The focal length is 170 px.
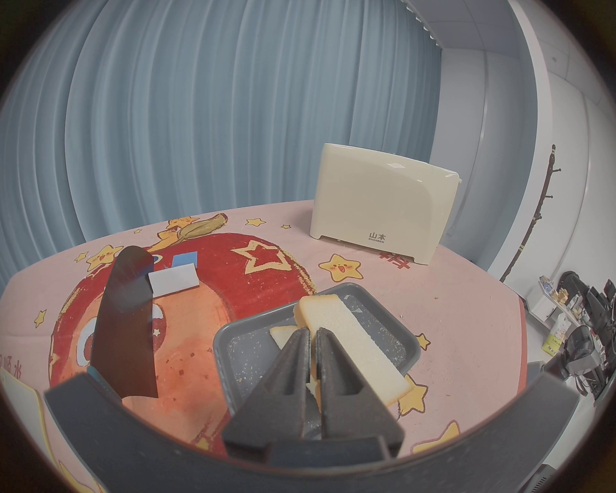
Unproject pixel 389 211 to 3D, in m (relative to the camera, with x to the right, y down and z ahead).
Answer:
(0.121, -0.053, 0.234)

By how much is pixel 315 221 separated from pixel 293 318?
0.573 feet

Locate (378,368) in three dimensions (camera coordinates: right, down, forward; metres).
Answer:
(0.039, 0.068, 0.076)

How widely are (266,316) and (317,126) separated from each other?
1.098 m

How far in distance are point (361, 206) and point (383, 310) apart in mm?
154

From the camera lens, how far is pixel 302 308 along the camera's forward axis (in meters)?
0.090

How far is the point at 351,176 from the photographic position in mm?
228

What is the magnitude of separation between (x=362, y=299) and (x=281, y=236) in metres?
0.179

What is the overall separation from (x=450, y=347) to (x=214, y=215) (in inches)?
18.31

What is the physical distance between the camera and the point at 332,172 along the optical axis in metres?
0.234

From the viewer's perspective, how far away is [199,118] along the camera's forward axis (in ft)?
1.792

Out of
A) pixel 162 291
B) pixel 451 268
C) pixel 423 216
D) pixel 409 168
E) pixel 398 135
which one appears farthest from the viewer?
pixel 398 135

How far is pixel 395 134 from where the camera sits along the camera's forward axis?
1251 millimetres

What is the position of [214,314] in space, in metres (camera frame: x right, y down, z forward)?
(-0.093, 0.066, 0.146)

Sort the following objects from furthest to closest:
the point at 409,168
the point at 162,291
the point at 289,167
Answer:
1. the point at 289,167
2. the point at 409,168
3. the point at 162,291

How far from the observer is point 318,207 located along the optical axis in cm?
26.9

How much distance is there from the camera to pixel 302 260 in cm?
24.0

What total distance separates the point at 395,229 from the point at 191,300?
290mm

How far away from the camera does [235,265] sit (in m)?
0.214

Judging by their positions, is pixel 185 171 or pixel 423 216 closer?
pixel 423 216

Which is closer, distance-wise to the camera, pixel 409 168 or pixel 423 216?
pixel 409 168

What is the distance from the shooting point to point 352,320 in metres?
0.095

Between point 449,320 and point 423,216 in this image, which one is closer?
point 449,320
